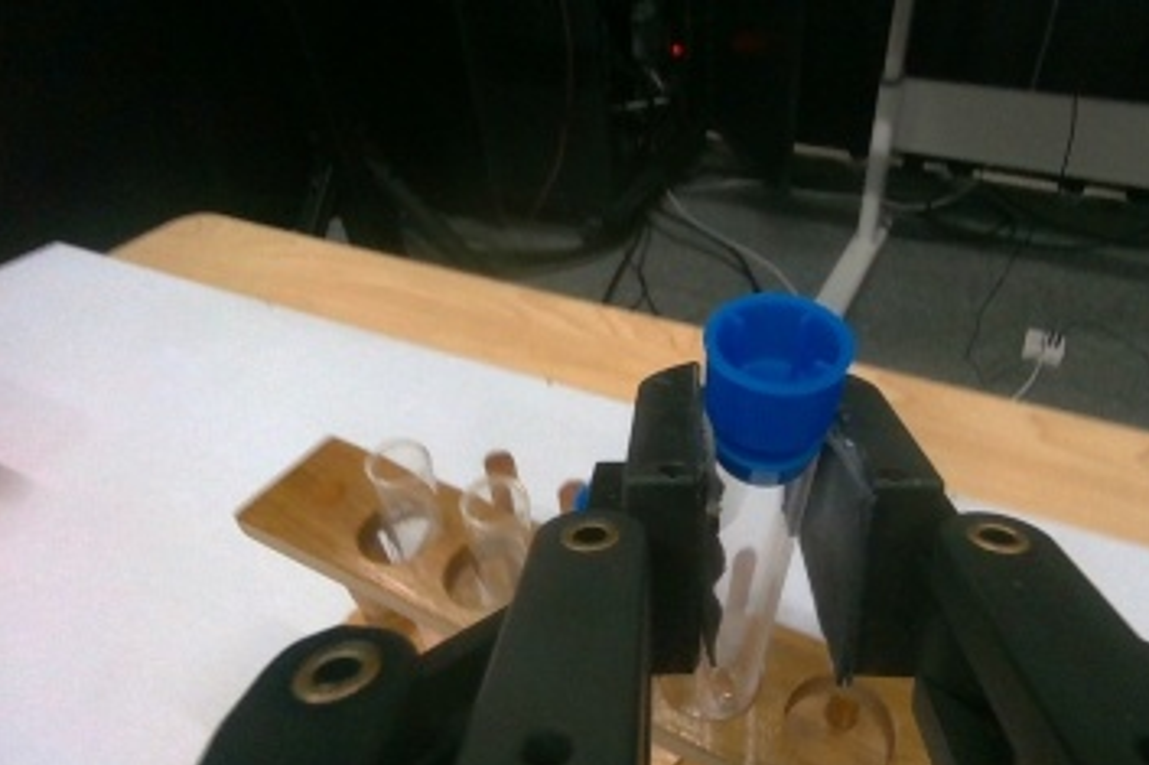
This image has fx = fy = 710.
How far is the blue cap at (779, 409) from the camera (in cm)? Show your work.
Real size ≈ 2.2 cm
Edges: (779, 294), (779, 480)
Size in the image = 480 − 294 = 186 px
Distance from the camera = focal length × real size ÷ size in the image = 710 × 2.2 ÷ 186 = 8.4 cm
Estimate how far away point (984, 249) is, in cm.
168.5
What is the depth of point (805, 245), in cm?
172.8
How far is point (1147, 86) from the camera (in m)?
1.492
